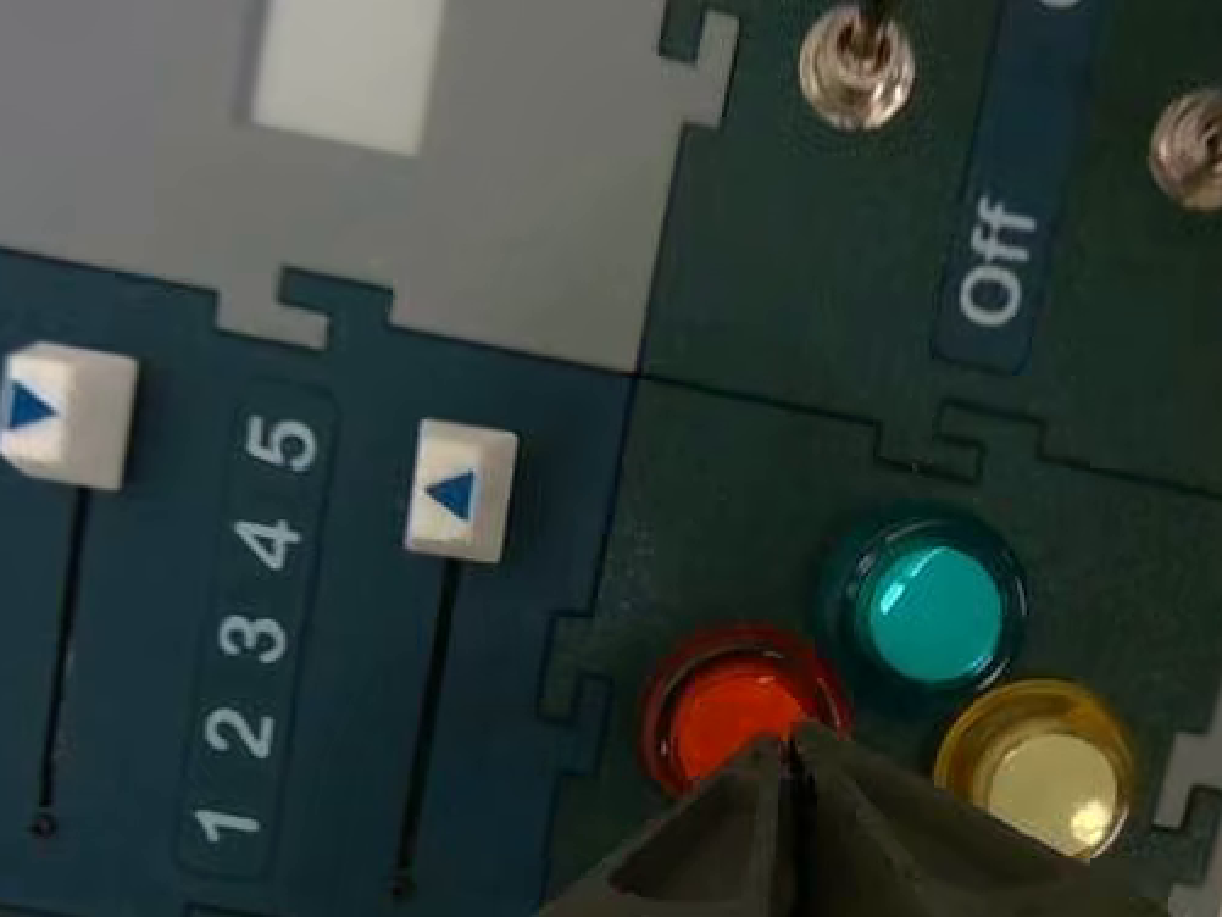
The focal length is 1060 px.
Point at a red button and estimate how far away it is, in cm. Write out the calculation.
Position in the image: (725, 701)
Edge pixels: (639, 733), (823, 660)
Size in the image = √((823 − 639)² + (733 − 660)²) = 198 px
Real size ≈ 3.0 cm
Distance = focal length × real size ÷ size in the image = 1060 × 3.0 ÷ 198 = 16.1 cm
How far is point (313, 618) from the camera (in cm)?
15.9
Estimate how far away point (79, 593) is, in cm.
15.7
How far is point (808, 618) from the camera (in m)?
0.162
